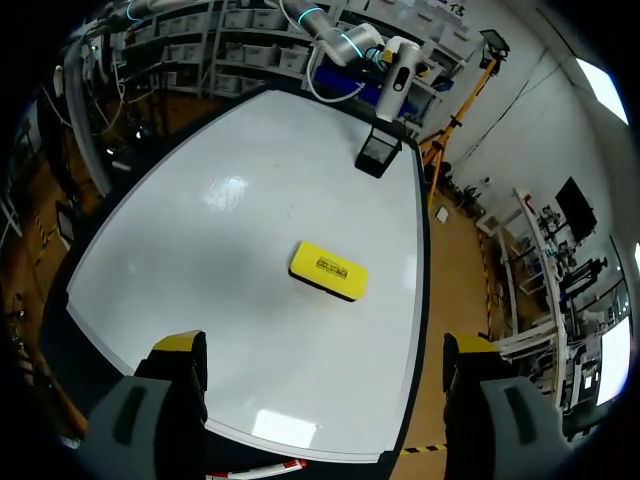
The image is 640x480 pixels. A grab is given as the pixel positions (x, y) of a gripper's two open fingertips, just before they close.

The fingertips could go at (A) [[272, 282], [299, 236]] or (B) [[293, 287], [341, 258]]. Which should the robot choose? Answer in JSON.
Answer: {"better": "B", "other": "slips"}

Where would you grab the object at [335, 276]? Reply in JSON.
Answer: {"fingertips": [[318, 302], [334, 251]]}

